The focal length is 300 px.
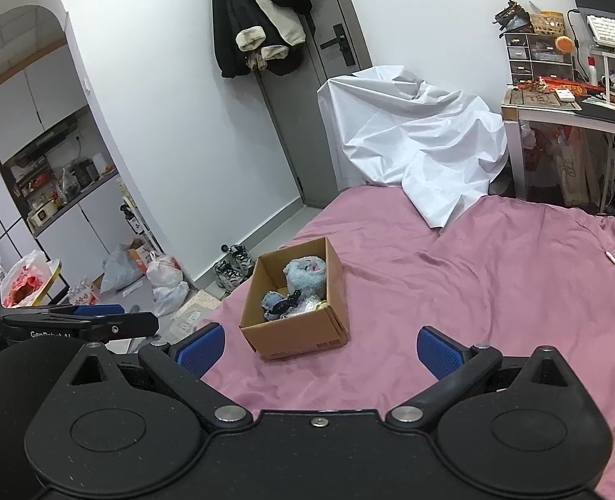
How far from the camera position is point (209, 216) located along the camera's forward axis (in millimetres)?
1593

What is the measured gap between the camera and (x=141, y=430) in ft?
0.148

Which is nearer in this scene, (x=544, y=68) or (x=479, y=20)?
(x=544, y=68)

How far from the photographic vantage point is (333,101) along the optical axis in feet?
2.926

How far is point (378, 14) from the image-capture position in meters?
0.915

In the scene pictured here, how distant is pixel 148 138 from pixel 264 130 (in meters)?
0.717

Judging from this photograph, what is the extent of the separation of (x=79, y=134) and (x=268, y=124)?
1967 millimetres

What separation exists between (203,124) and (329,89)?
2.764 ft

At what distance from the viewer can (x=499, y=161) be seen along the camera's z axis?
67.5cm

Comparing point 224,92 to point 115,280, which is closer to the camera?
point 224,92

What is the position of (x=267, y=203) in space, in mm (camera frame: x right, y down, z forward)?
(-247, -288, 1848)

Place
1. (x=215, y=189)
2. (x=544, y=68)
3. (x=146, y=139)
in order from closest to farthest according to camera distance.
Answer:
1. (x=544, y=68)
2. (x=146, y=139)
3. (x=215, y=189)

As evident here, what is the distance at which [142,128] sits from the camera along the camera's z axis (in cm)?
121.6

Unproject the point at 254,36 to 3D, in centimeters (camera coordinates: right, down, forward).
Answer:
(-24.5, -94.0, 106.7)

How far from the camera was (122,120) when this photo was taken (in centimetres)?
113.4

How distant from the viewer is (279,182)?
187.5cm

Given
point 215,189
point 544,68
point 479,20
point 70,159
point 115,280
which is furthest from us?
point 70,159

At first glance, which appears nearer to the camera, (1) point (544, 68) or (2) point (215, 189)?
(1) point (544, 68)

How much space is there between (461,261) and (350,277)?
0.222 meters

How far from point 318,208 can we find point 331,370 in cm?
158.7

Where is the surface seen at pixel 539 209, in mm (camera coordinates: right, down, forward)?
(515, -93, 519)

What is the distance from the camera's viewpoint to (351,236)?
2.342 ft

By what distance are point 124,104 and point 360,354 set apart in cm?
144.6
